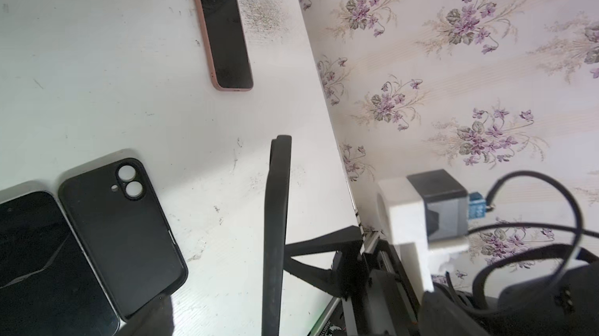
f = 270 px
Compared with the jaws, the phone at 221,27 is off to the left.
The gripper's remaining advance to be level with the phone at 221,27 is 38.1 cm.
The TCP must translate sideways to align with the black case at 121,228, by 18.4 cm left.
The camera is separated from the black case at 121,228 by 27.5 cm.
In the end effector frame, the vertical misalignment between the approach axis and the phone at 221,27 is 7.2 cm up.
